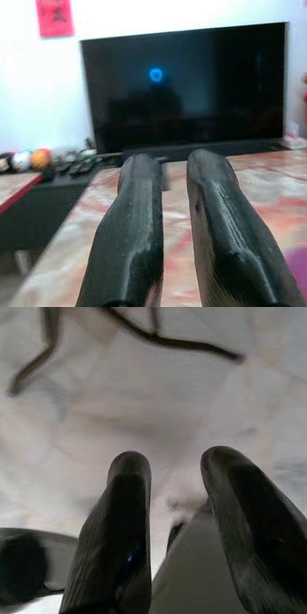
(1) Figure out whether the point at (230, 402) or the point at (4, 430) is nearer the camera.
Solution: the point at (230, 402)
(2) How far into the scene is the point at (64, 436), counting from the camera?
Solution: 70.1 cm
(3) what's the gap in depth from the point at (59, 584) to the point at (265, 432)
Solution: 25.3 cm
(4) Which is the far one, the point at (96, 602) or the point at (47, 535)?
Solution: the point at (47, 535)
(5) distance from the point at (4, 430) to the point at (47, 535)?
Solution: 51.9 cm
